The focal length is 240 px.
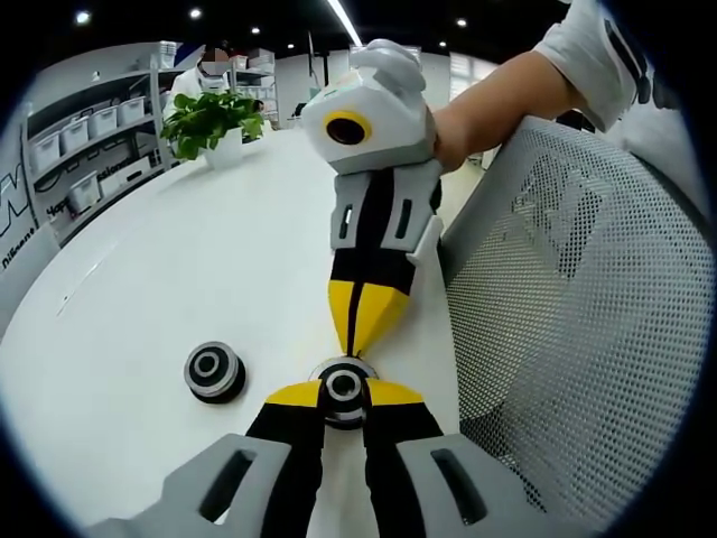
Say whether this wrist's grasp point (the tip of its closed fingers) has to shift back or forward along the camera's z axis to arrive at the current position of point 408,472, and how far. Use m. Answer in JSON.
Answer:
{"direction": "back", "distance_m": 0.070}

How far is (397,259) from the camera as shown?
13.9 centimetres

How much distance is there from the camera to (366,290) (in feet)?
0.474

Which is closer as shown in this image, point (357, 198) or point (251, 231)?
point (357, 198)

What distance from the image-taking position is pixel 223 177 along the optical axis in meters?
0.542

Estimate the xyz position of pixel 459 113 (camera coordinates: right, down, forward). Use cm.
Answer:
(10.6, -16.0, 18.1)

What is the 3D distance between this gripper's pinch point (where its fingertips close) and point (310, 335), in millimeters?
68

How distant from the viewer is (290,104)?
3.802 metres

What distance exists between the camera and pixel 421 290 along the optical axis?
21.0 centimetres

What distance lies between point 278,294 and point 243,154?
885 millimetres

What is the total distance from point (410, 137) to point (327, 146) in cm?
5.1

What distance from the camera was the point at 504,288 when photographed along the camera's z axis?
0.169 m

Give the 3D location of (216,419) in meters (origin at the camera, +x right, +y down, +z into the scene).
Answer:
(-0.089, 0.095, 0.114)

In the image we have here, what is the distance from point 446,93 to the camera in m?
3.810

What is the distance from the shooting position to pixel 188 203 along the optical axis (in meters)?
0.415

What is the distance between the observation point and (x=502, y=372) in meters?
0.138

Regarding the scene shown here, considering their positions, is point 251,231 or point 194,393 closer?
point 194,393

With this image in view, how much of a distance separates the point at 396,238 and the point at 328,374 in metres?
0.090

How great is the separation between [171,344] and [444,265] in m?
0.292

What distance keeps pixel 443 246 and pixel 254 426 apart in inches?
10.42

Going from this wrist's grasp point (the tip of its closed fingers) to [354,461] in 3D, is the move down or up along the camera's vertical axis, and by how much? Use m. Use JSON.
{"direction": "down", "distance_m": 0.047}

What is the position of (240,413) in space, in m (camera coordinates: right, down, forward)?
(-0.073, 0.089, 0.121)

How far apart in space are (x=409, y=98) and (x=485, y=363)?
0.630 feet

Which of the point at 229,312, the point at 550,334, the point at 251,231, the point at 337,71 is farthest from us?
the point at 337,71

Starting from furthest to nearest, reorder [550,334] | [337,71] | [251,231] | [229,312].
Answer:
[337,71]
[251,231]
[229,312]
[550,334]

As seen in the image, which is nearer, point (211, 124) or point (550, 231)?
point (550, 231)

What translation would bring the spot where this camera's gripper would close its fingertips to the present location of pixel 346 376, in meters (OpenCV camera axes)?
(-0.007, 0.000, 0.011)
